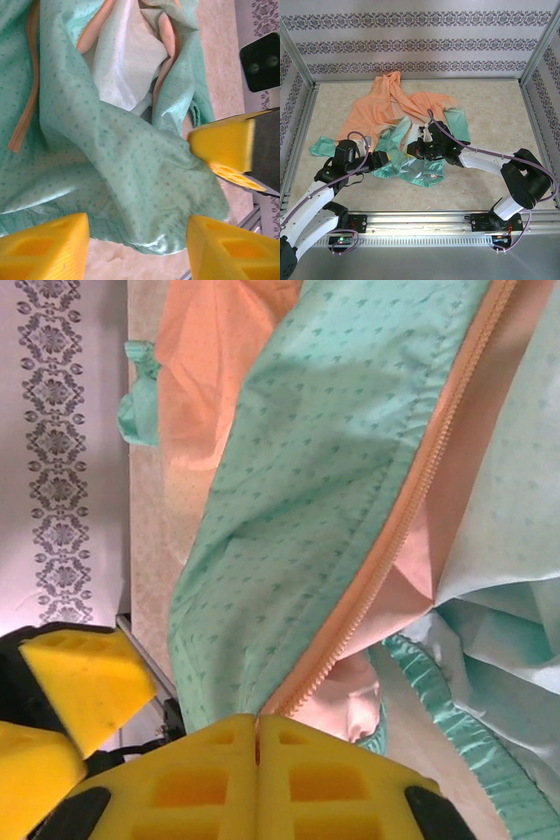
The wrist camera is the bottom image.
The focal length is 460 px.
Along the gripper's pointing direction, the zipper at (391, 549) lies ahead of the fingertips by 1.6 inches.
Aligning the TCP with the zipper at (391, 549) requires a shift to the right.
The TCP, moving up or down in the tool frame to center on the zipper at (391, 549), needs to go 0.9 inches up.
